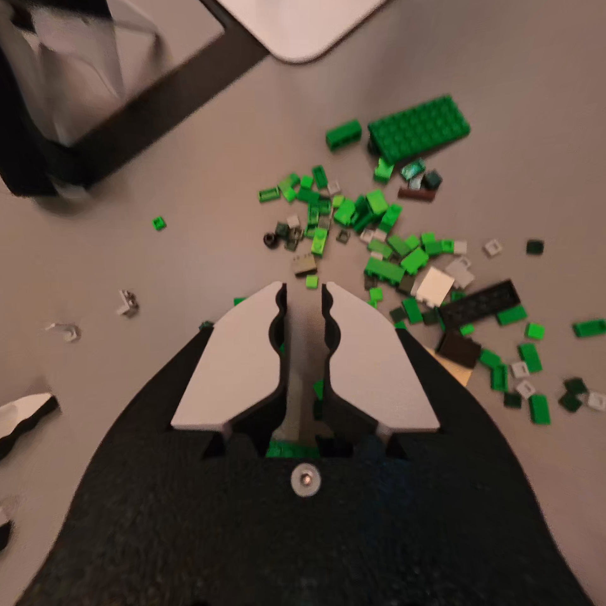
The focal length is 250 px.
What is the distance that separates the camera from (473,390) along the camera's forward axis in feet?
0.51

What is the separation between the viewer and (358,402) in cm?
6.8

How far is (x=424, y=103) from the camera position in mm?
178

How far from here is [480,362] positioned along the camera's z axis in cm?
15.8

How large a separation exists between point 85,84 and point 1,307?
0.21m

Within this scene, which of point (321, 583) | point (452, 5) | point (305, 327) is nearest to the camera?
point (321, 583)

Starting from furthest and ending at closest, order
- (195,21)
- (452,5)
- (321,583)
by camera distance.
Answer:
(195,21), (452,5), (321,583)

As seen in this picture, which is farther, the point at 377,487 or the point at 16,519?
the point at 16,519

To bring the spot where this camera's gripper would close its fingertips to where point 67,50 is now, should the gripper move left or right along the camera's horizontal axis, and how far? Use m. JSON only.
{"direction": "left", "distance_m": 0.162}

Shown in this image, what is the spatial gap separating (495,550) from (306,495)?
32mm

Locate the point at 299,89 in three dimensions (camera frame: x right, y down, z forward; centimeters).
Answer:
(-0.3, -16.7, 19.9)

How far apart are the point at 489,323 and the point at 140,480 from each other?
7.37 inches

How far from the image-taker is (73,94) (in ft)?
0.73

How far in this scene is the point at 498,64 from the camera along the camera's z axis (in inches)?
7.19

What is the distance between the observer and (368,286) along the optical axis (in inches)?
6.62

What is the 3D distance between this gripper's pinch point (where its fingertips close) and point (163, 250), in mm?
121

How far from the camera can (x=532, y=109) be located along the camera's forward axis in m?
0.18

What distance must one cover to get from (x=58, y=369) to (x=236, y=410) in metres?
0.20

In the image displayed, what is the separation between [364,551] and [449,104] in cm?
24.4

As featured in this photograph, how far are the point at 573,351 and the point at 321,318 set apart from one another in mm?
152

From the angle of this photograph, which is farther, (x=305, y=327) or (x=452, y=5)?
(x=452, y=5)

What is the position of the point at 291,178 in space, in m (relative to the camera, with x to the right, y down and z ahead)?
(-0.008, -0.090, 0.185)

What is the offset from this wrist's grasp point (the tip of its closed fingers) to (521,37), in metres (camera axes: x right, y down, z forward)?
(0.157, -0.183, 0.040)

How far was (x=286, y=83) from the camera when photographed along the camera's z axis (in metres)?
0.20

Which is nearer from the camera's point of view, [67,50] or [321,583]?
[321,583]

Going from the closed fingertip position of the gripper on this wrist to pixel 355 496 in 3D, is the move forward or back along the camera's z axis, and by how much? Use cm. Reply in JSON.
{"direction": "back", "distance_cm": 9.7}

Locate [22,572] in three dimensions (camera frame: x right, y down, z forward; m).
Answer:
(-0.216, 0.207, 0.196)
